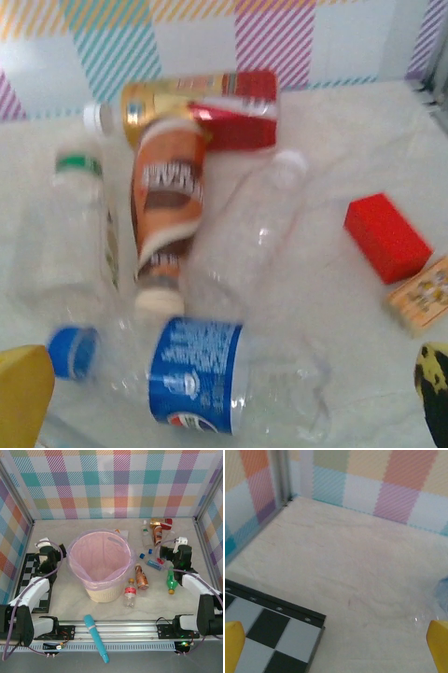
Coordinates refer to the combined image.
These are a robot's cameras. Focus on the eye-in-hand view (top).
1. For a 2 cm opening, is the small red block seen at (x=387, y=236) narrow enough? Return a boolean.
false
2. How long is the small red block seen at (x=387, y=236) at its longest point? Answer in centimeters.
6.6 cm
3. How far does the orange-brown bottle seen at (x=166, y=205) lie from the point of view of this shot? Answer in centimeters.
25.5 cm
